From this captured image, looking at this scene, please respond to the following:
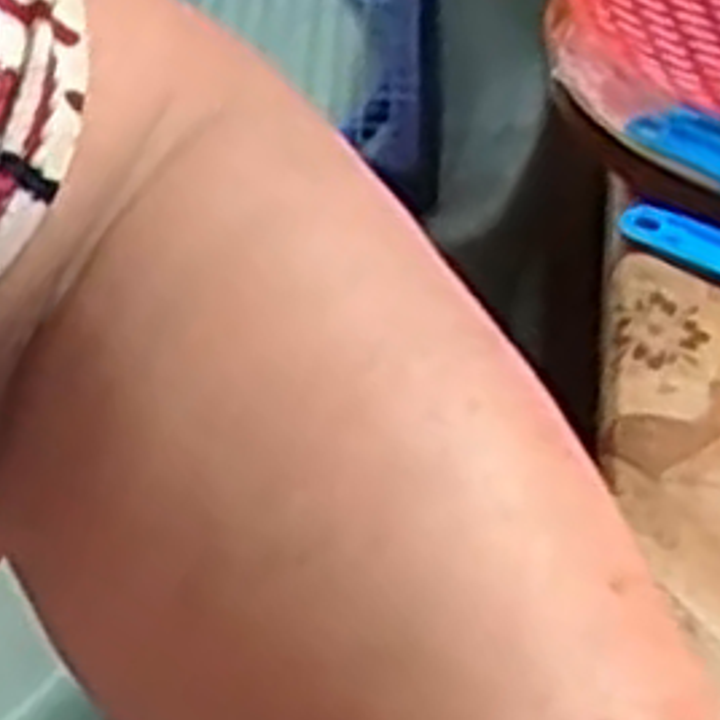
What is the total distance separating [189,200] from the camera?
0.27 meters

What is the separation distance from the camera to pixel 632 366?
417mm

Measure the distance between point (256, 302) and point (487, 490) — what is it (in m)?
0.05

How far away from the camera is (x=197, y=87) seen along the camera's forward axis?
0.29 m

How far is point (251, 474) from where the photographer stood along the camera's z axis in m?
0.24

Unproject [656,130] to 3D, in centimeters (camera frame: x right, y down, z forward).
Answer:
(8.2, -6.4, 46.7)

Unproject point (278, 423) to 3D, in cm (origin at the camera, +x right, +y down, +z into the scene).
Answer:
(-1.2, 0.9, 24.3)

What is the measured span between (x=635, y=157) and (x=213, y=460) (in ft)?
0.80

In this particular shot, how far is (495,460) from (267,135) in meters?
0.08

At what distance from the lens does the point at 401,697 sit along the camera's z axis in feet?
0.70

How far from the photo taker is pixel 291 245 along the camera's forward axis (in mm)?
262

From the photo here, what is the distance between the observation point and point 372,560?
227 mm

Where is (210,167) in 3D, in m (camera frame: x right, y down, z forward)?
(-0.024, -0.031, 0.277)

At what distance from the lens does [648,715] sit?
20.7 centimetres

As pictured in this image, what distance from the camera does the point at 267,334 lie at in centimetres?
25.1
